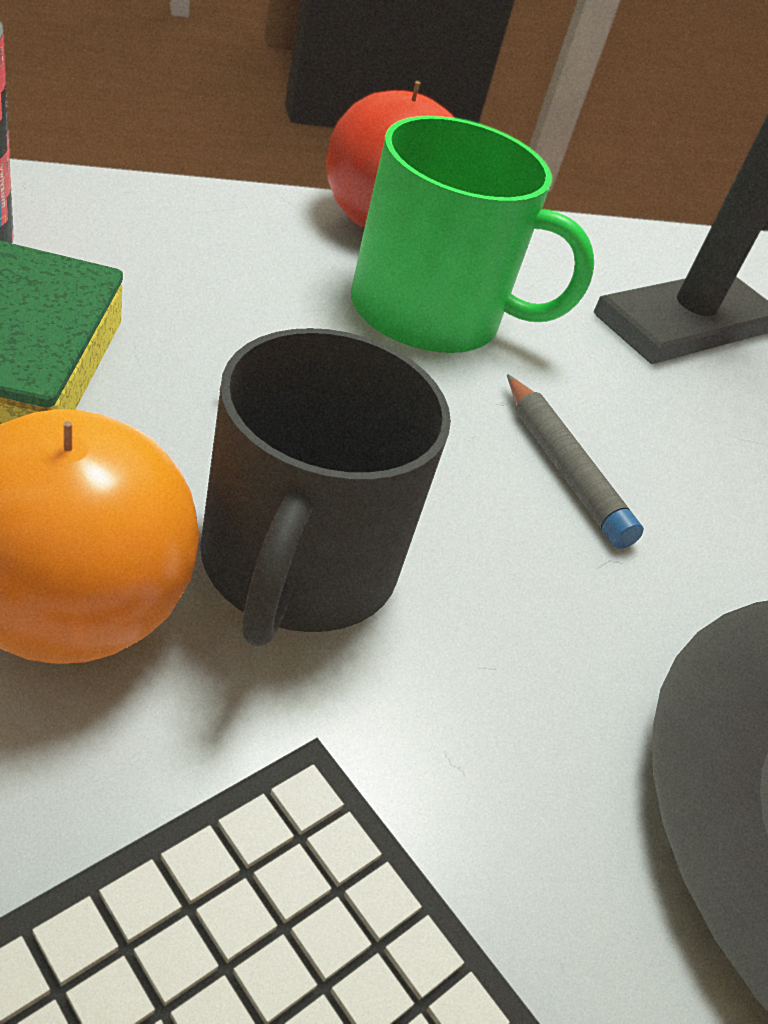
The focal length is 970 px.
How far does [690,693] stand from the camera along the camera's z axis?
36.5cm

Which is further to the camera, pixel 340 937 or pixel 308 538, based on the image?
pixel 308 538

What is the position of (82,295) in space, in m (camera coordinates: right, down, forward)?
(-0.133, -0.096, 0.430)

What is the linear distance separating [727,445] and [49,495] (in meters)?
0.360

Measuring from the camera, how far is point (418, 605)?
1.266 ft

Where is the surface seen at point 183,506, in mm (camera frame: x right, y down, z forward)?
(-65, -2, 314)

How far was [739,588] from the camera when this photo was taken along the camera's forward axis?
0.434 meters

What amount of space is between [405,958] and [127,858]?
83mm

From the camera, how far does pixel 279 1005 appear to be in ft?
0.838

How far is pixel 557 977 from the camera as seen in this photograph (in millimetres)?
294

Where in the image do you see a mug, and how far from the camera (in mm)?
[342,514], 321 mm

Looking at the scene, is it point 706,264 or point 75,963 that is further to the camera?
point 706,264

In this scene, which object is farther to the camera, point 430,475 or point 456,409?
point 456,409

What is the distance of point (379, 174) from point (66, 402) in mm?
194

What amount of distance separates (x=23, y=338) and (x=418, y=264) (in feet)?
0.623

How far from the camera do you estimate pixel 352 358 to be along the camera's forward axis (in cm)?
37.0

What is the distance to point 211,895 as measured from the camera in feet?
0.901

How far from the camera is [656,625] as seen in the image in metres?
0.407
